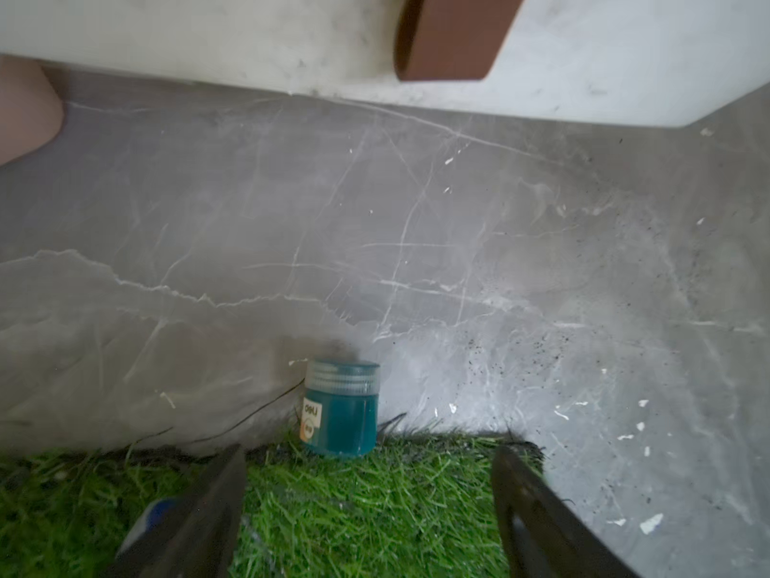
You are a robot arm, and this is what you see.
1. Compute the distance along the gripper's forward axis from the finger tips to the teal paint can. [inches]
approximately 1.3 inches
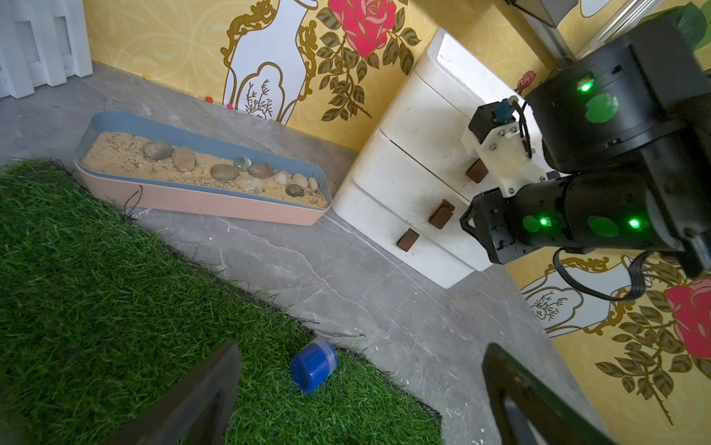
2. Compute the distance along the gripper's forward axis from the finger tips to the brown handle. [inches]
approximately 10.6 inches
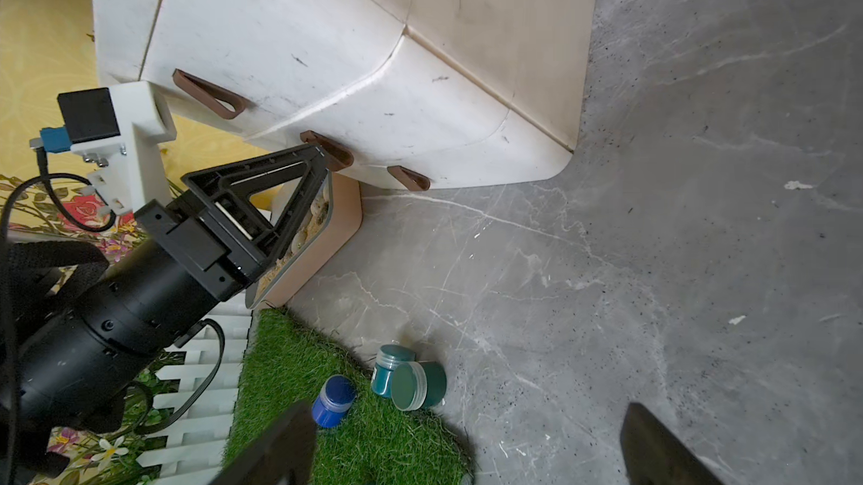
3. Compute the distance along the gripper's forward axis from the finger tips to the white drawer chest. [inches]
approximately 4.1 inches
